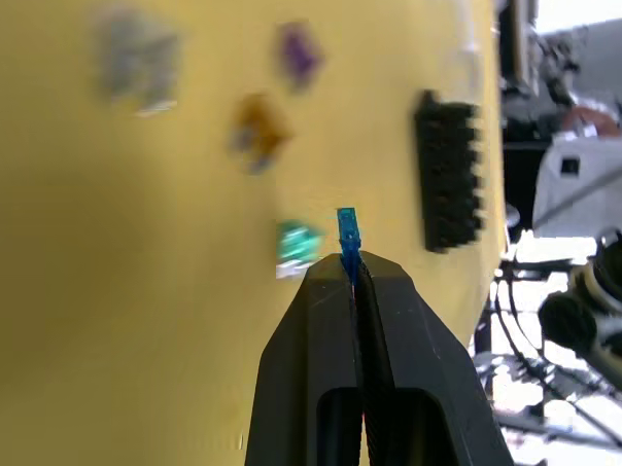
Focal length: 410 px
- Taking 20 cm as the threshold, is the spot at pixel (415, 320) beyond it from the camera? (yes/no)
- No.
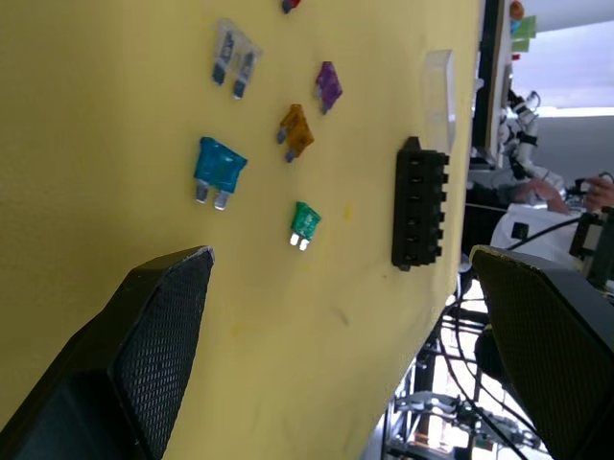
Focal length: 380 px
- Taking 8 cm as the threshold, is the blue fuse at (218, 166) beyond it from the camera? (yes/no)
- Yes.
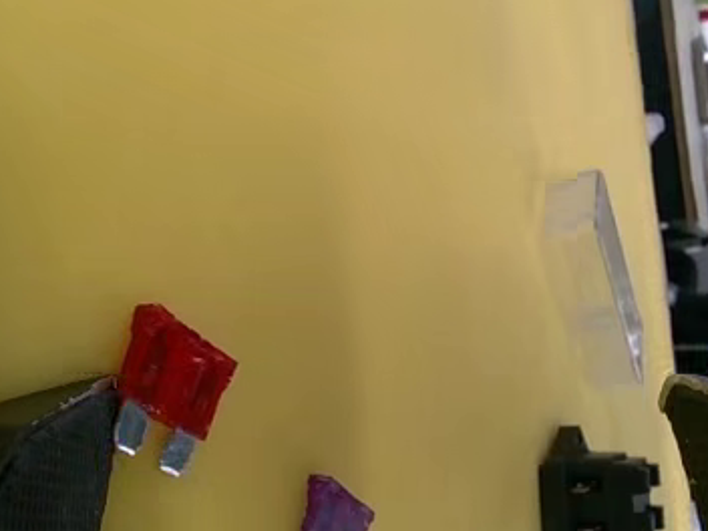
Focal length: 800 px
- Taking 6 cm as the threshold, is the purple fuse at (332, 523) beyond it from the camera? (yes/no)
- Yes.
